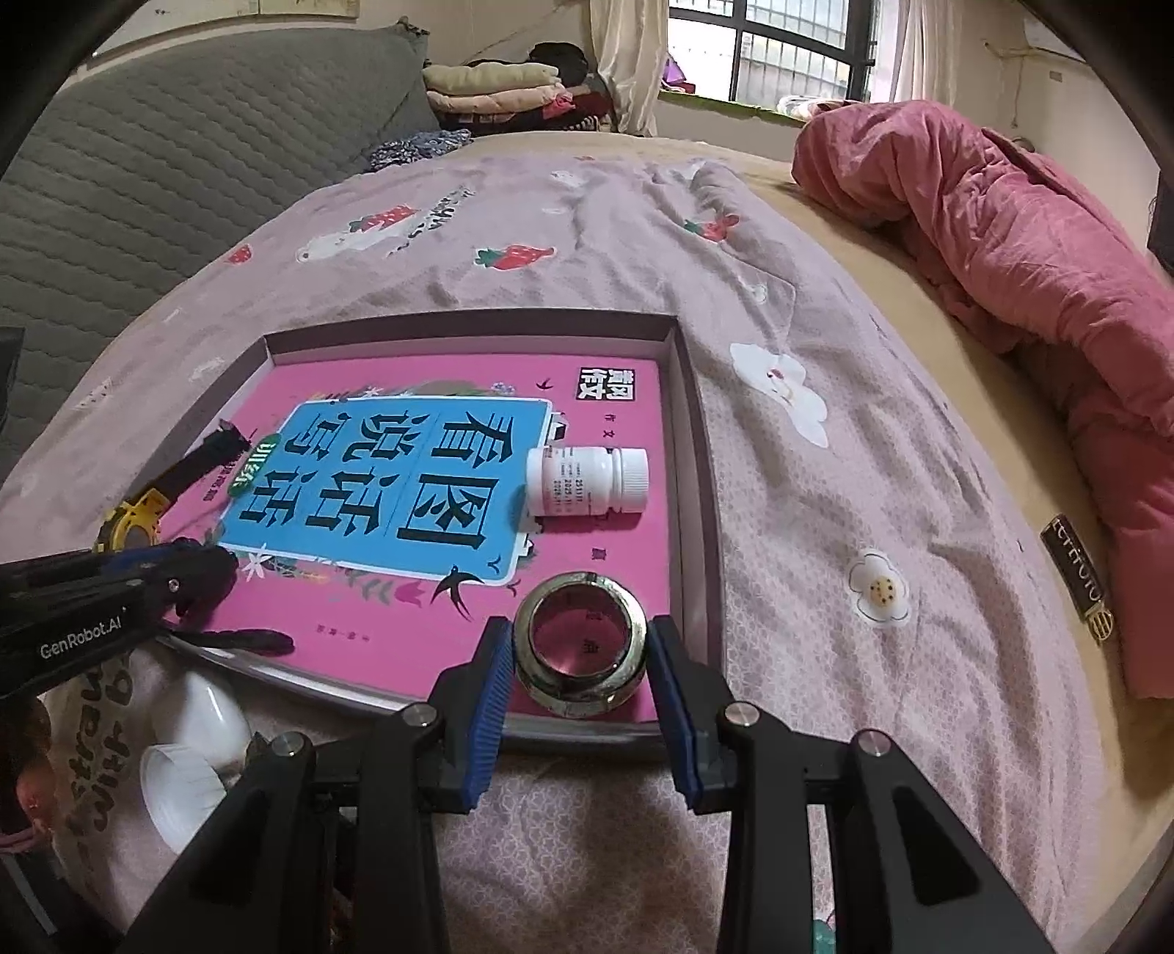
What does the white pill bottle measure lengthwise?
=> 4.6 centimeters
how far away is the white pill bottle from the camera in this shot
=> 16.6 centimeters
I'm about to grab the white pill bottle. How wide is it?
=> 2.6 centimeters
